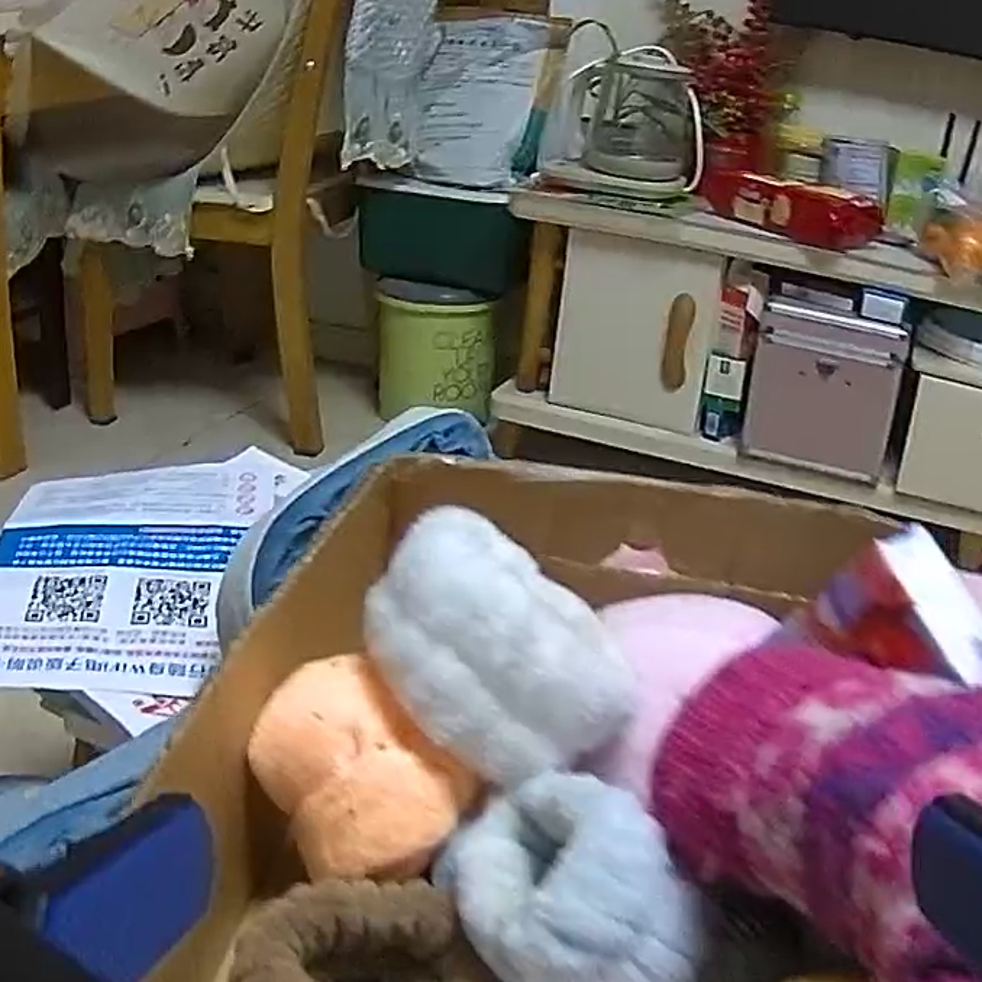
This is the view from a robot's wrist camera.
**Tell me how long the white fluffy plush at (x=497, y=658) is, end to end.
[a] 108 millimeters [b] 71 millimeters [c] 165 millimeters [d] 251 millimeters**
b

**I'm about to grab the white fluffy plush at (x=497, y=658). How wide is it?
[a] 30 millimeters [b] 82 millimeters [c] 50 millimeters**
c

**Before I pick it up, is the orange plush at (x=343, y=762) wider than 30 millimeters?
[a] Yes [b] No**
a

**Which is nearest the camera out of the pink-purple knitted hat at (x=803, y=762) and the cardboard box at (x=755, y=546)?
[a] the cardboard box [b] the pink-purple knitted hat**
b

